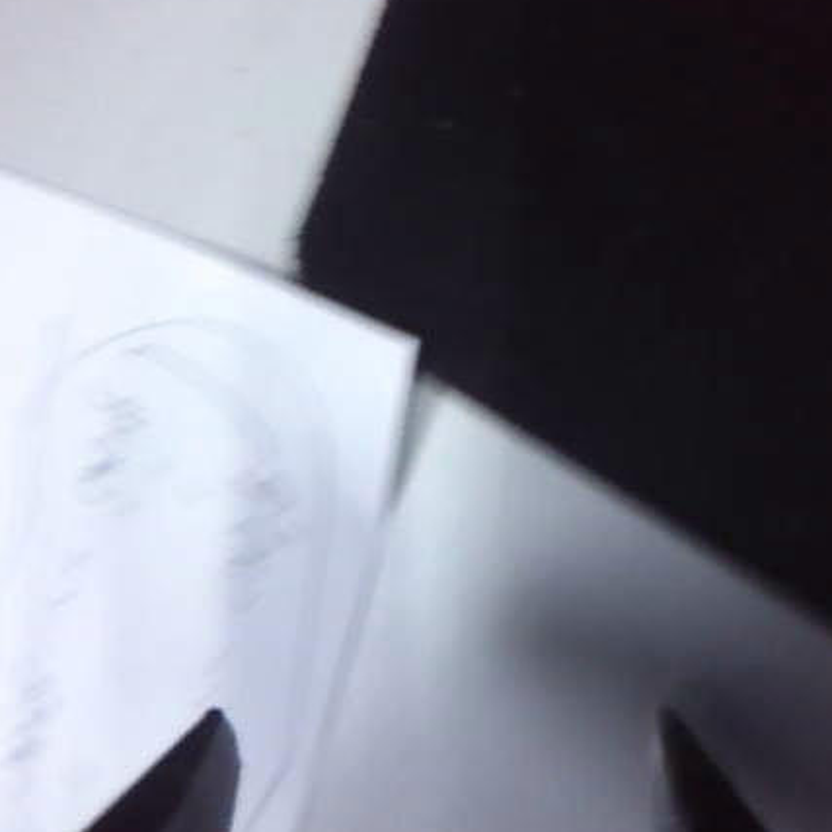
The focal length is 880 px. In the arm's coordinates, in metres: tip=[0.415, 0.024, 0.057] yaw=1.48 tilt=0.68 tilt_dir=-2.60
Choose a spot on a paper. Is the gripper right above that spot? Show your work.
Paper: at (149, 433)
Going straight down, the gripper lands at: (549, 646)
Error right in the picture ≈ -0.075 m
Error up in the picture ≈ 0.025 m
Picture right, in the arm's axes = (cos(yaw), sin(yaw)) = (cos(1.48), sin(1.48)) = (0.091, 0.996)
Picture up, in the arm's axes = (-sin(yaw), cos(yaw)) = (-0.996, 0.091)
Move = error right × picture right + error up × picture up = -0.075 × (0.091, 0.996) + 0.025 × (-0.996, 0.091) = (-0.032, -0.072) m
Target = tip + move = (0.415, 0.024) + (-0.032, -0.072) = (0.383, -0.048) m
Length of the move = √((-0.032)² + (-0.072)²) = 0.079 m
Lined up (within 0.02 m)? 0.079 ≥ 0.02, so no
